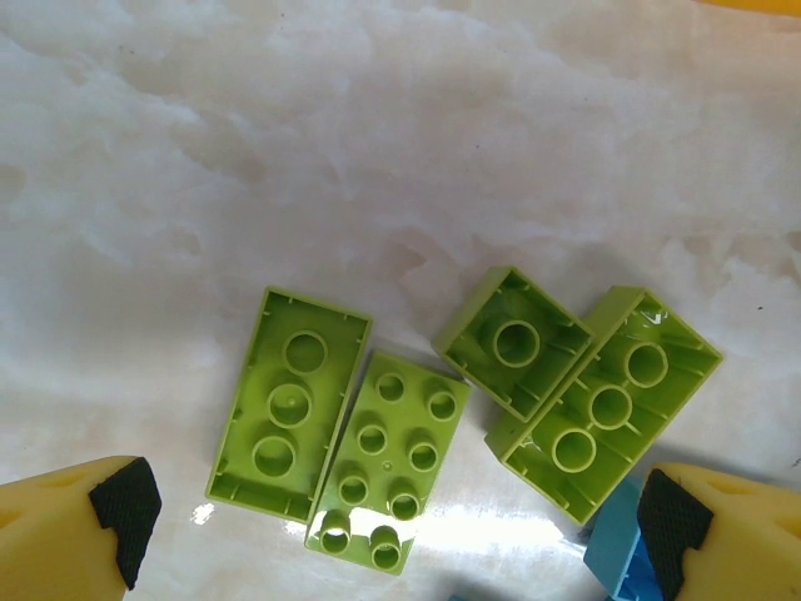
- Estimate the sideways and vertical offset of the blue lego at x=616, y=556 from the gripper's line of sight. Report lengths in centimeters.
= 6.6 to the right; 5.9 down
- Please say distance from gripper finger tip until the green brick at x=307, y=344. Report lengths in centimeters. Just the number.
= 6.1
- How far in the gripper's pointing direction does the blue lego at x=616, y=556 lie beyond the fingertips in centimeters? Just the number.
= 2.9
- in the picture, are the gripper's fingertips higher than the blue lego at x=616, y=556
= yes
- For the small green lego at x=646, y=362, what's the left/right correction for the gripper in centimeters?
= 7.3 to the right
